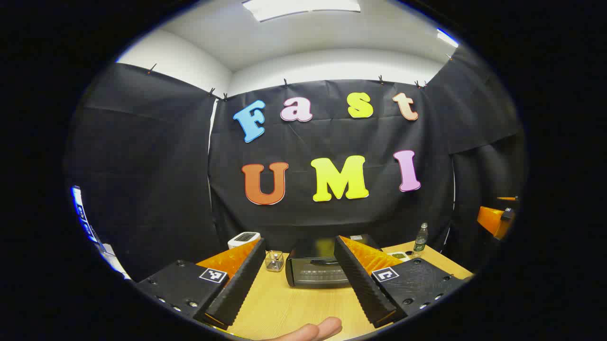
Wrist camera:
### What is the distance between the surface at (358, 103) and the electric oven near (315, 270), measured point to point? I need it in cm. Digits only.
105.8

### What's the straight distance from the surface at (255, 243) over to the surface at (257, 63)? I need it in cm. Digits only.
163.2

### For this image, determine the depth of the surface at (325, 68). I need it in cm. Digits only.
96.1

### How far from the camera would you say the electric oven near (315, 270) is? I need it in cm. Digits only.
38.9

### depth from camera for the surface at (255, 243)
I need it in cm. Digits only.
12.5

